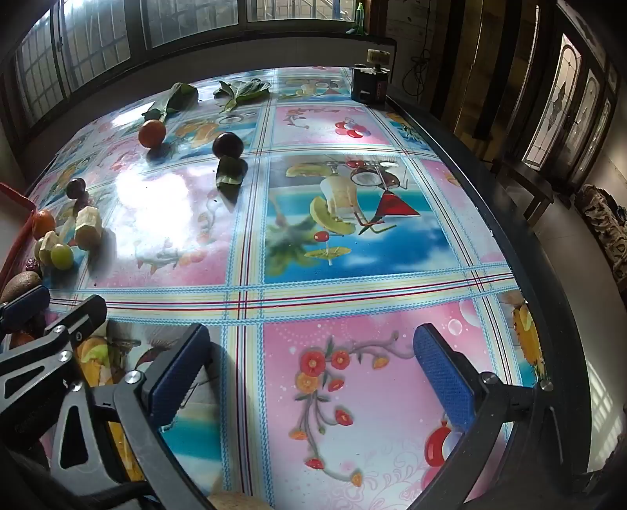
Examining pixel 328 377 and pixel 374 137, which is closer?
pixel 328 377

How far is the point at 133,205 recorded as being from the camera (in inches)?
6.70

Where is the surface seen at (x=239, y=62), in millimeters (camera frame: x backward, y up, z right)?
(-841, 950, -345)

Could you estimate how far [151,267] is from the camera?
0.440 ft

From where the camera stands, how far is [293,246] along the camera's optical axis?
0.472ft

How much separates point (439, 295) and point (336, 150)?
0.520 ft

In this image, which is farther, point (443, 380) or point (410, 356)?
point (410, 356)

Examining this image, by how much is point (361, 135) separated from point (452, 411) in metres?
0.253

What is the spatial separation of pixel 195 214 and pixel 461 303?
0.188 meters

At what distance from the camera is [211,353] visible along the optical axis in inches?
4.16

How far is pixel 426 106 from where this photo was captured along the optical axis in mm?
1064

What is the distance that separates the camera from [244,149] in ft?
0.701

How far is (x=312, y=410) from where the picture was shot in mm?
91

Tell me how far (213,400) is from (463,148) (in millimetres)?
329

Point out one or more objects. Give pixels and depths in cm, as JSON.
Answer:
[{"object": "dark small box", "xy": [370, 84], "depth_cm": 28.0}]

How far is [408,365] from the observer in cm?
10.2

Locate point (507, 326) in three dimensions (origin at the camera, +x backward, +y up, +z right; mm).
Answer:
(-109, -43, 122)
